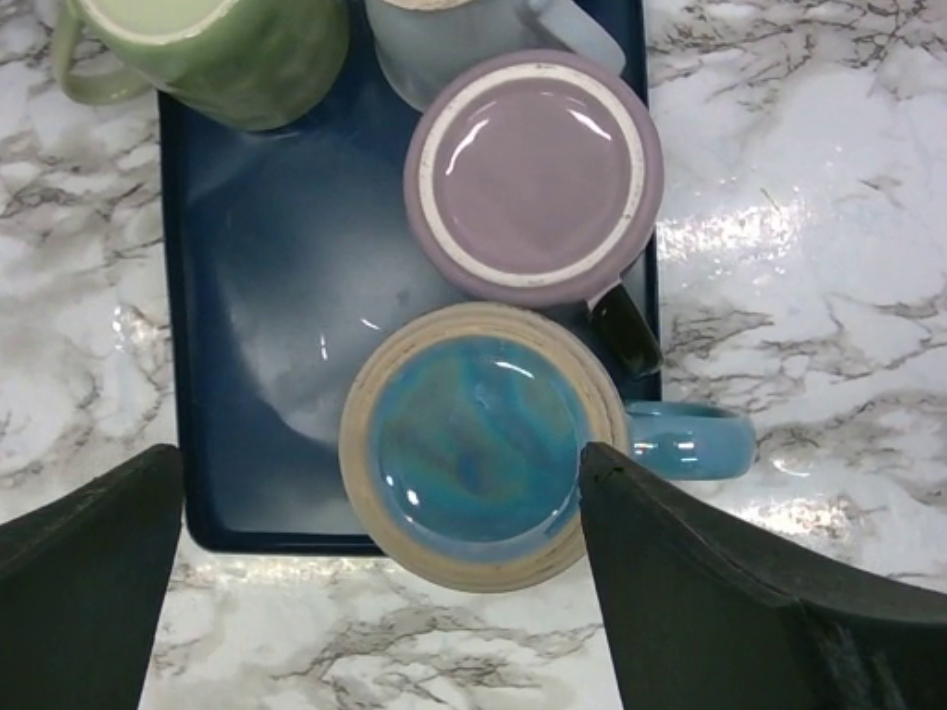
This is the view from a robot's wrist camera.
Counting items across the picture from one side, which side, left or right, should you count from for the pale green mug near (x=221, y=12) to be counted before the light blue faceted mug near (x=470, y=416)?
left

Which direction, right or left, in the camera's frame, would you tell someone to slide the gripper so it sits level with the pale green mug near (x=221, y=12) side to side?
left

